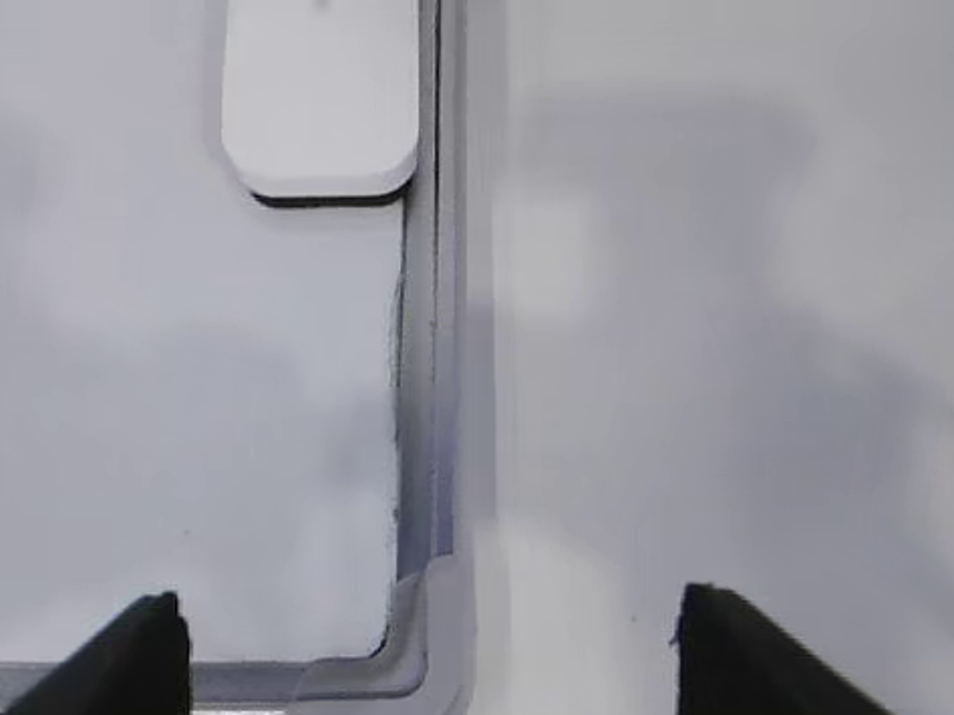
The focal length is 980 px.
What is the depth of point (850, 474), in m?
0.31
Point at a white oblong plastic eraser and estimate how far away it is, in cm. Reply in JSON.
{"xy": [323, 93], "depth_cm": 30.9}
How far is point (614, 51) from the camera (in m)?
0.37
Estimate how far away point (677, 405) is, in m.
0.32
